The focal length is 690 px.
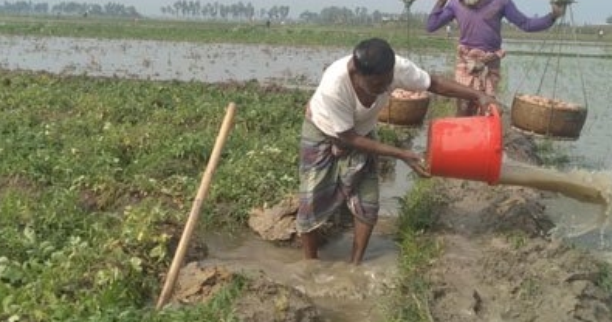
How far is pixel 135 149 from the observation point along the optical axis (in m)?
6.24

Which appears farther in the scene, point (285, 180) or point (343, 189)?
point (285, 180)

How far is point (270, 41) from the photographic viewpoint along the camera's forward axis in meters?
30.4

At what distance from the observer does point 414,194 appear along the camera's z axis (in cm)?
518

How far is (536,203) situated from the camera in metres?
5.14

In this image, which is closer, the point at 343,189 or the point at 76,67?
the point at 343,189

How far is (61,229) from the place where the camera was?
4141mm

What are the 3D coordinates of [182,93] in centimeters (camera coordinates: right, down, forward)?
(-173, -94, 956)

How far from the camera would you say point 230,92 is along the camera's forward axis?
10.2m

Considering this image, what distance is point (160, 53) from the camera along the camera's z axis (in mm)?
22104

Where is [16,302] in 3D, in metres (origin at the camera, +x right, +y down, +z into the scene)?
(-1.26, 0.62, 2.99)

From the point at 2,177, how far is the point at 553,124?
4455 millimetres

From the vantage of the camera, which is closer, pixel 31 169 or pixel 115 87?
pixel 31 169

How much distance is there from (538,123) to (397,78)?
2.38m

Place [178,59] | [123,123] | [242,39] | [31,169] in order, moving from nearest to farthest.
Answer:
[31,169], [123,123], [178,59], [242,39]

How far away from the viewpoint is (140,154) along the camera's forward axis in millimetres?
6158

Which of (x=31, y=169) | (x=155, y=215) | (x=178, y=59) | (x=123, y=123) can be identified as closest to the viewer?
(x=155, y=215)

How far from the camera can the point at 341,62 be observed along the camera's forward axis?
3774 millimetres

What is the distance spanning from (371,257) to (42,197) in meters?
2.33

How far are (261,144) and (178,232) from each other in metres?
2.43

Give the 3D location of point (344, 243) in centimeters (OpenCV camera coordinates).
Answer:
(26, 55, 461)

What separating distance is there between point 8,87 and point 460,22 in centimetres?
670

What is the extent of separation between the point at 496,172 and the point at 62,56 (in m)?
18.3
